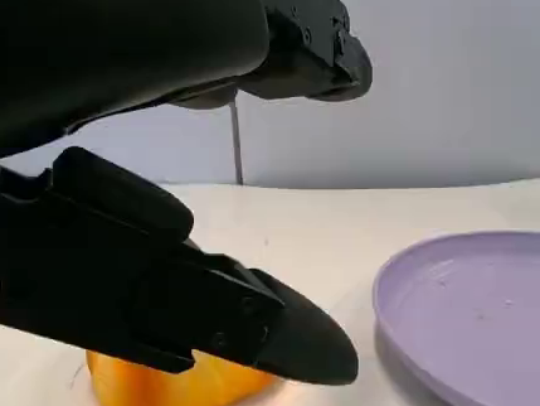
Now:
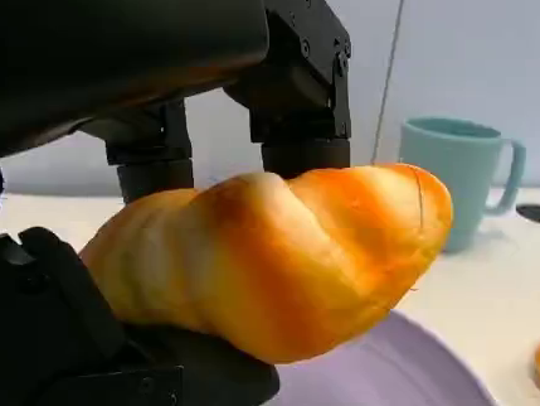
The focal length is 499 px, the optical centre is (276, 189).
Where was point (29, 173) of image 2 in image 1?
[292, 175]
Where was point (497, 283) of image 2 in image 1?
out of view
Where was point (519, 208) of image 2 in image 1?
out of view
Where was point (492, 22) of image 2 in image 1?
out of view
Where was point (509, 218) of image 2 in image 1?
out of view
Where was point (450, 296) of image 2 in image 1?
out of view
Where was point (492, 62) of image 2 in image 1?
out of view
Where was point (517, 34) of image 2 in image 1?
out of view
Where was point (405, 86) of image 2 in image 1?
out of view
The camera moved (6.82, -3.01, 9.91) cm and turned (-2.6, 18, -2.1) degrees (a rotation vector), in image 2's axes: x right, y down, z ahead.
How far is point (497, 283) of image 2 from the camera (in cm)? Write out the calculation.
In image 1: out of view, so can't triangulate
Depth ≈ 34.6 cm
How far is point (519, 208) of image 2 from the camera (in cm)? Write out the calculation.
In image 1: out of view, so can't triangulate
Depth ≈ 48.5 cm
